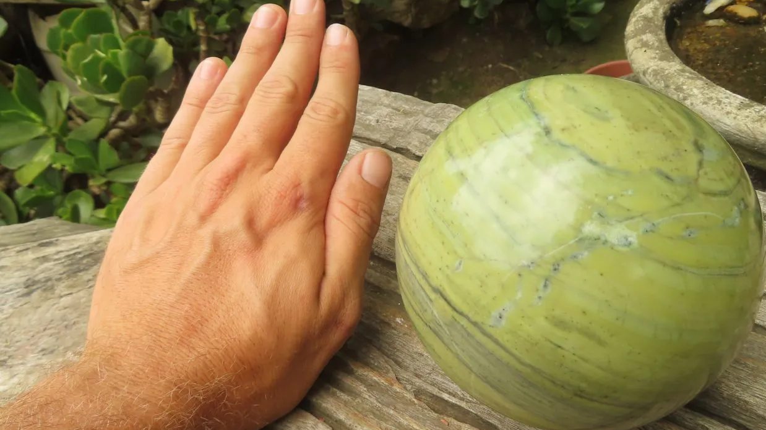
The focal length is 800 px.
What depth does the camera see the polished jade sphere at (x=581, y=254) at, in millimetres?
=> 336 millimetres
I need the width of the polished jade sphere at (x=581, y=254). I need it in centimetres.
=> 16.0 centimetres
